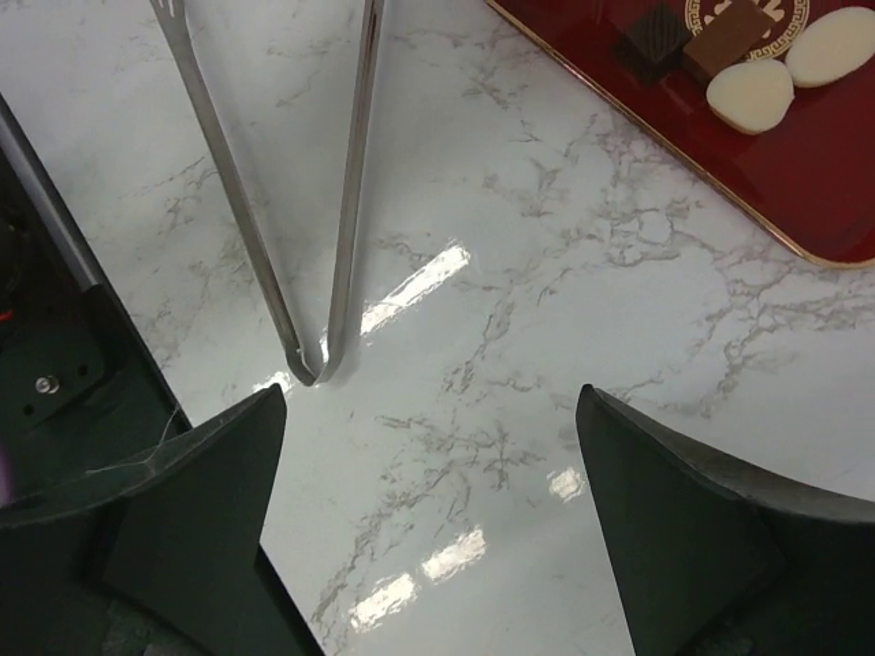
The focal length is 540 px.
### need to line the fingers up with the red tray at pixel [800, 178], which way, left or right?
I'm going with right.

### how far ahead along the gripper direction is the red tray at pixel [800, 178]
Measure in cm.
It's 13.2 centimetres.

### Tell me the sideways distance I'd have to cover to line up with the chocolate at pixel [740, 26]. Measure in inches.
For the chocolate at pixel [740, 26]: 5.6 inches to the right.

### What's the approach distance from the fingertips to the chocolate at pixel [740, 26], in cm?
The chocolate at pixel [740, 26]: 17.7 centimetres.

